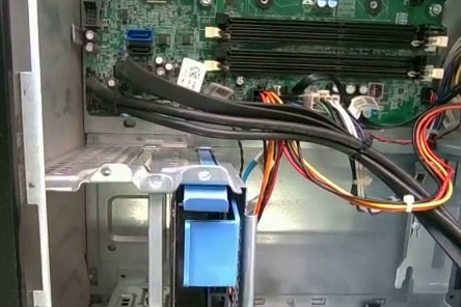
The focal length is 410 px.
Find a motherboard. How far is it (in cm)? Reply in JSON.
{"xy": [262, 8], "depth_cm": 27.2}
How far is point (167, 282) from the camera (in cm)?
16.6
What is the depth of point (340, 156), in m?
0.311
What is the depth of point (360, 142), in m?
0.231
